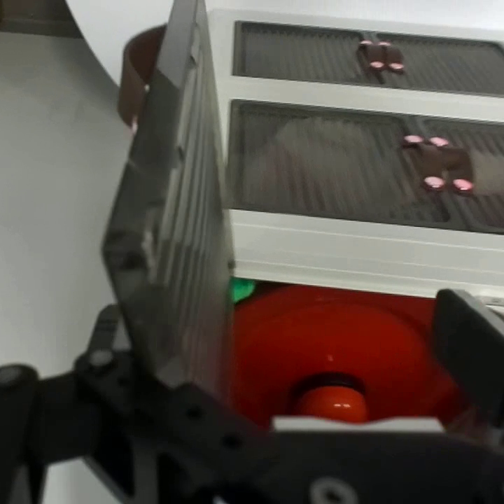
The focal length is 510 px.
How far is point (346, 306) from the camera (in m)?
0.416
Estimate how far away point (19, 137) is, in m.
1.036
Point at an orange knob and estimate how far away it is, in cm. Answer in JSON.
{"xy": [334, 404], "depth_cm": 44.6}
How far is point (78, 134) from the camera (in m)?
1.061
